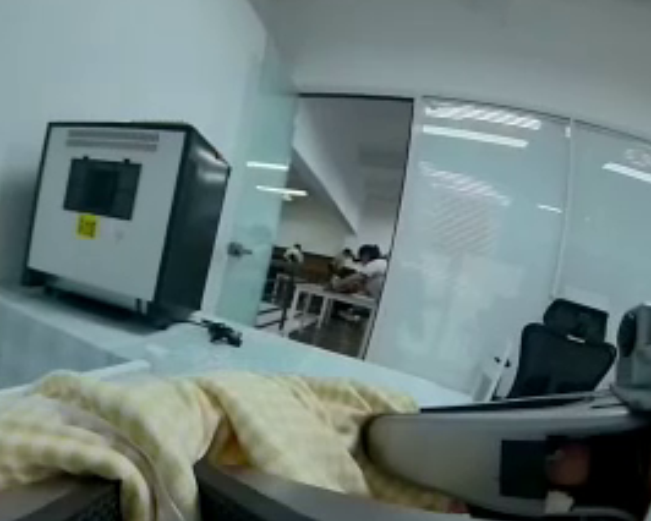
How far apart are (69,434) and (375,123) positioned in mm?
3648

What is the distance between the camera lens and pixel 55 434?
72 millimetres

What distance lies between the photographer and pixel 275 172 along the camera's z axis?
2743mm

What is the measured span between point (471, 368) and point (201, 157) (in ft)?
7.996

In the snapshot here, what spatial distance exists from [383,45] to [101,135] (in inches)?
101.53

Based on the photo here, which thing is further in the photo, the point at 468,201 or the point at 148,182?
the point at 468,201

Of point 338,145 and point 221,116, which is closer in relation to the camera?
point 221,116

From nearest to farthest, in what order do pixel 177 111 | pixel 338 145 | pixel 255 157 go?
pixel 177 111 → pixel 255 157 → pixel 338 145

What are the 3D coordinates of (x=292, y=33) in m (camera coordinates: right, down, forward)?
(-0.140, -1.831, 2.845)

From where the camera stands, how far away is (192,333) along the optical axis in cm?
88.0

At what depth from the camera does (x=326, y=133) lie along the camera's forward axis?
366.2cm

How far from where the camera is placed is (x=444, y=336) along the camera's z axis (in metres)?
2.699

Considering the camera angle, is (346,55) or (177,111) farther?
(346,55)

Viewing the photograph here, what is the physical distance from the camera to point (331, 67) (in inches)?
110.41

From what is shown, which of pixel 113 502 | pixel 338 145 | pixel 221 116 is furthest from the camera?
pixel 338 145

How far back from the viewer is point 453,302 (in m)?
2.702

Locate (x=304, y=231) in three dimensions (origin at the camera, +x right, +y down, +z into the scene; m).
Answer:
(-0.210, -0.311, 4.054)

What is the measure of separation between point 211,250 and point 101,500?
1.055m

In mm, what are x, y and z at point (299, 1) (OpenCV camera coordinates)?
(-47, -2126, 2843)

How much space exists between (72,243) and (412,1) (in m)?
3.054

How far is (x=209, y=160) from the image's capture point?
0.891 metres

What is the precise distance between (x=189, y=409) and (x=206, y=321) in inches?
37.33

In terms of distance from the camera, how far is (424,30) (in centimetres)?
270.1
